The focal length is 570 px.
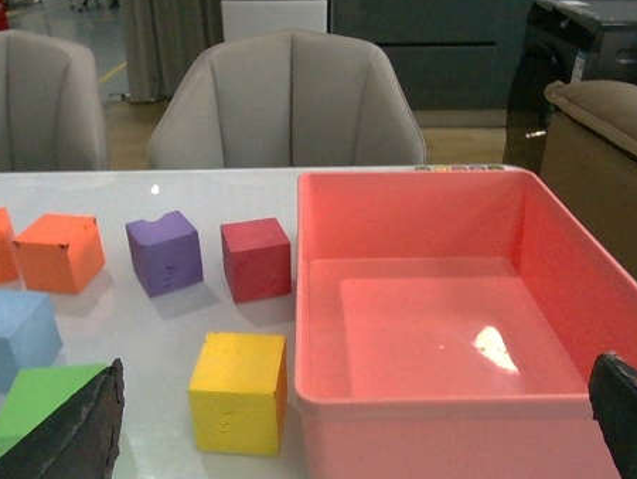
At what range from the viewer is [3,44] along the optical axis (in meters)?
1.047

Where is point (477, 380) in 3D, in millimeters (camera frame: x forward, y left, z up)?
(472, -131, -117)

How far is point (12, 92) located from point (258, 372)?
36.45 inches

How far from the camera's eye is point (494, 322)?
539mm

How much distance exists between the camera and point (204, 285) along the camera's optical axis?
59.3 cm

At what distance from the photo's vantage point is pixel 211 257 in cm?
64.4

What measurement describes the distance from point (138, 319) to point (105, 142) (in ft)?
1.842

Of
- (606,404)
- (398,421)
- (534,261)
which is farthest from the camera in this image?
(534,261)

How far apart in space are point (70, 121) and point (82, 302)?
1.773 ft

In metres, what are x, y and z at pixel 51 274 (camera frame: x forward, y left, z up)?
(0.562, 0.274, -0.036)

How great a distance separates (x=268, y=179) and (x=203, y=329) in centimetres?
35.9

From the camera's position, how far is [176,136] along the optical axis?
3.124 feet

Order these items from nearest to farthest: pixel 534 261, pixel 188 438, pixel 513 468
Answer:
pixel 513 468 < pixel 188 438 < pixel 534 261

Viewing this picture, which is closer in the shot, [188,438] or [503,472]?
[503,472]

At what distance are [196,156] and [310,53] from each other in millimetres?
289

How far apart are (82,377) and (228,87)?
74.7 centimetres

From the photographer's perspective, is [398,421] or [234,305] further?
[234,305]

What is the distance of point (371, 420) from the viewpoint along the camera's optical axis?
315 mm

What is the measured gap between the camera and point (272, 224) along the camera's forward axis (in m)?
0.582

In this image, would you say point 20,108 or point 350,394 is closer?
point 350,394

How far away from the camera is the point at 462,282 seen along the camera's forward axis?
595 millimetres

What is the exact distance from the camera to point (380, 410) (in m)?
0.311

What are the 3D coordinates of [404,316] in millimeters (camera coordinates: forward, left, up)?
(545, -81, -74)
